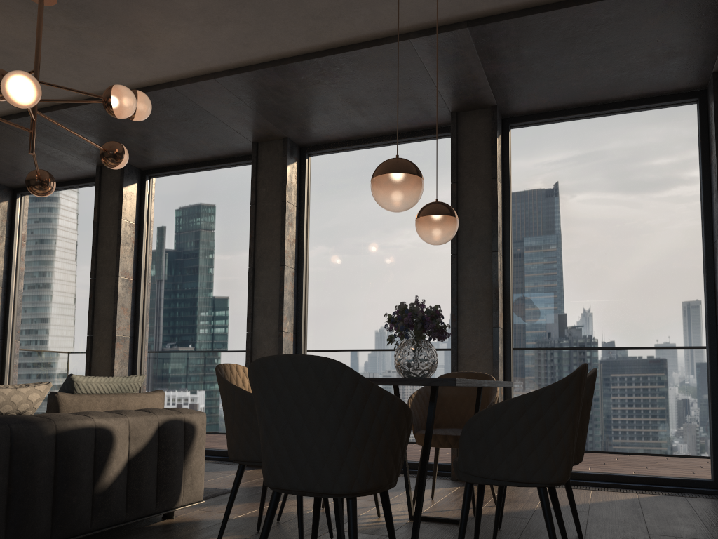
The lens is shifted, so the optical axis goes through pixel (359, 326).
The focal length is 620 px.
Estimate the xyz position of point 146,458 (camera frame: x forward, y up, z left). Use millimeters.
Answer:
(3024, -646, 1039)

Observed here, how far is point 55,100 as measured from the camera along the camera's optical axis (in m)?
3.64

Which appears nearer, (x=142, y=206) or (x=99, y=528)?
(x=99, y=528)

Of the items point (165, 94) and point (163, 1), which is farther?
point (165, 94)

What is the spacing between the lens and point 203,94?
490 centimetres

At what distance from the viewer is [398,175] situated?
2.66 meters

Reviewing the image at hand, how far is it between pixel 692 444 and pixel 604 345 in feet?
3.08

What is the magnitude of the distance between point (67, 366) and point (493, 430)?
593 cm

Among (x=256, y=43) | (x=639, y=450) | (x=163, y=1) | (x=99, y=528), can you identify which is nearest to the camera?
(x=99, y=528)

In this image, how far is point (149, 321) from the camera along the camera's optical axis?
6491 mm

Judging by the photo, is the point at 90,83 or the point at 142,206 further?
the point at 142,206

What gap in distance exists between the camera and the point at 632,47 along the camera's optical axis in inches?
163

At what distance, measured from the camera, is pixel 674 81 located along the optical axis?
4.59 meters

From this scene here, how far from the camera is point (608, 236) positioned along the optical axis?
489 centimetres

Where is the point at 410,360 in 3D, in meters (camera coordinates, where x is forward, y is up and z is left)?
(2.92, -0.16, -0.24)

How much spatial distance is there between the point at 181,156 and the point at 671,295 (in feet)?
15.4

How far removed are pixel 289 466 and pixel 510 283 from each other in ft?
11.6

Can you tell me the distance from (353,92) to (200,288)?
2.57m

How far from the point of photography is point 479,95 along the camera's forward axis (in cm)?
485

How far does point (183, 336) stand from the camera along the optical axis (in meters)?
6.31

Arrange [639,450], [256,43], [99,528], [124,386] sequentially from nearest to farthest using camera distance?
1. [99,528]
2. [124,386]
3. [256,43]
4. [639,450]

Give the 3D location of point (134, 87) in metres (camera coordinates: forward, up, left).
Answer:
(4.90, 1.89, 1.77)

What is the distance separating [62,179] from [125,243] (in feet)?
4.53
